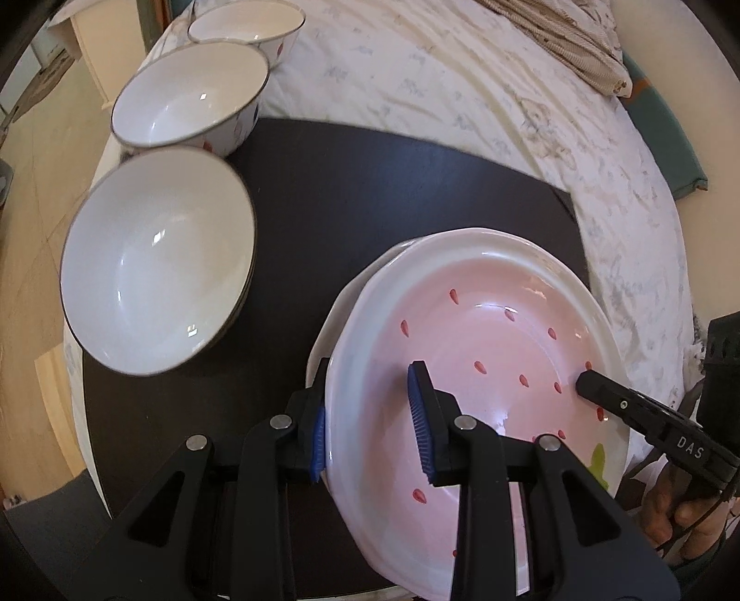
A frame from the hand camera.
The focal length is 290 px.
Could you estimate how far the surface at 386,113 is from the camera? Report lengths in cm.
22.5 centimeters.

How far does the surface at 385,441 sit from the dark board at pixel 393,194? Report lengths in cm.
17.1 centimeters.

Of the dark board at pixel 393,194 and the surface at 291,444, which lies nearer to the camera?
The surface at 291,444.

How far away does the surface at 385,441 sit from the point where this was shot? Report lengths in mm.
111 millimeters.

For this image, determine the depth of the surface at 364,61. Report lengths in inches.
9.2 inches.

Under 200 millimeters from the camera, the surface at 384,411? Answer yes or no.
Yes.

